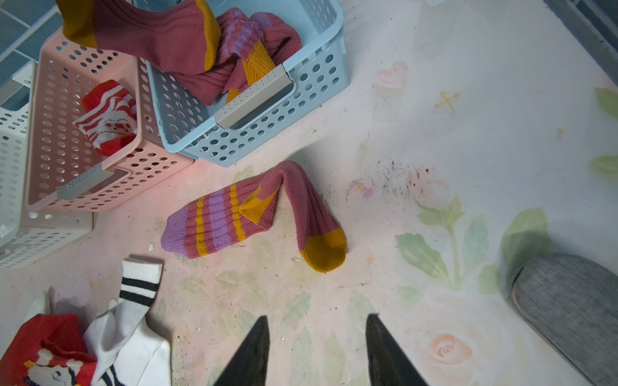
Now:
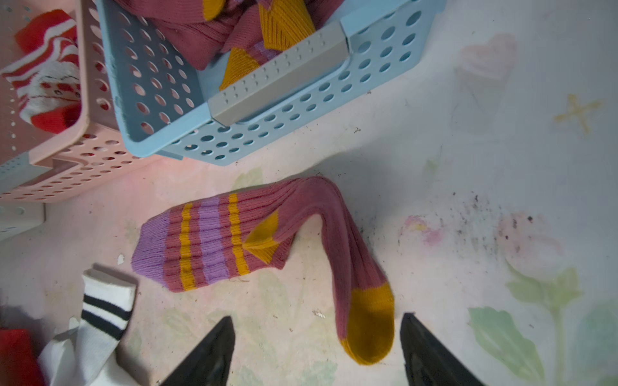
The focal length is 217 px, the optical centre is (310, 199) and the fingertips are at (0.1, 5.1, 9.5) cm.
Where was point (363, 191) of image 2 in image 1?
[321, 169]
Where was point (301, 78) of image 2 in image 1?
[266, 96]
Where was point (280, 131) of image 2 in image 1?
[263, 137]
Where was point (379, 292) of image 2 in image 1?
[334, 234]
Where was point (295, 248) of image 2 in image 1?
[277, 216]
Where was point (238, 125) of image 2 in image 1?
[233, 131]
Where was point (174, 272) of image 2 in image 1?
[192, 243]
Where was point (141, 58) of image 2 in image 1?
[172, 99]
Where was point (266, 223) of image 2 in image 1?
[254, 193]
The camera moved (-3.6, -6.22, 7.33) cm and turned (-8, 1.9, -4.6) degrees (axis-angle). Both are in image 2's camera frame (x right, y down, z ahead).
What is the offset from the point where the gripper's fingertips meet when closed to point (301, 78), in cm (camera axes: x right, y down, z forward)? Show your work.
Same point in image 1: (266, 96)
Lens distortion: small
Corrected for the turn = (266, 96) rotated by (8, -1.9, 4.6) degrees = (265, 51)
Disparity in x = 265 - 301 = -36 px
Pixels from centre = 265 - 310 = -45 px
Depth = (focal length * move right - pixels from centre * move ahead) / disparity = (217 * (-3.6) - (-45) * 7.33) / (-36) = (-781.2 - (-329.85)) / (-36) = -451.35 / (-36) = 12.5 cm
Right of the camera ≈ -0.5 cm
Down from the camera ≈ -6.5 cm
Offset = (right, down, depth) - fingertips = (-0.5, -6.5, 12.5) - (0.1, 5.1, 9.5) = (-0.6, -11.6, 3.0) cm
Between the fingers? no
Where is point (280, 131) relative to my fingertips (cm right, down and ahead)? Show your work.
Same point in image 1: (263, 137)
Lens distortion: small
Corrected for the turn = (263, 137) rotated by (8, -1.9, 4.6) degrees = (259, 98)
Disparity in y = 98 - 131 = -33 px
Pixels from centre = 98 - 199 = -101 px
Depth = (focal length * move down - pixels from centre * move ahead) / disparity = (217 * (-6.22) - (-101) * 7.33) / (-33) = (-1349.74 - (-740.33)) / (-33) = -609.41 / (-33) = 18.5 cm
Right of the camera ≈ -2.6 cm
Down from the camera ≈ -5.4 cm
Offset = (right, down, depth) - fingertips = (-2.6, -5.4, 18.5) - (0.1, 5.1, 9.5) = (-2.7, -10.5, 9.0) cm
Between the fingers? no
